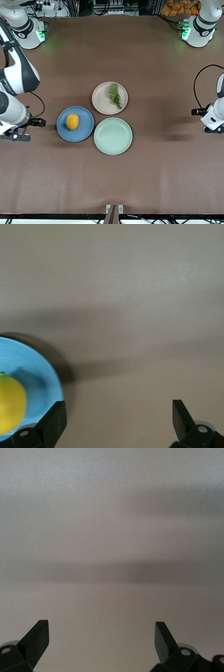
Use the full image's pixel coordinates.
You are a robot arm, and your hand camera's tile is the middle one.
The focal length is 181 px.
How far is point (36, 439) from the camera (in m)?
0.097
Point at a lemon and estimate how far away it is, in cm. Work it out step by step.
Pixel: (2, 404)
Opposite edges: (3, 373), (3, 434)
Size in pixels = 434 - 373 = 61 px
Real size ≈ 8.7 cm
Depth = focal length · real size / size in pixels = 181 · 8.7 / 61 = 25.8 cm
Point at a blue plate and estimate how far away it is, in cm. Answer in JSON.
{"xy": [39, 366], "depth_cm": 29.1}
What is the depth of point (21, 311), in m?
0.280
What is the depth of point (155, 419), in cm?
35.1
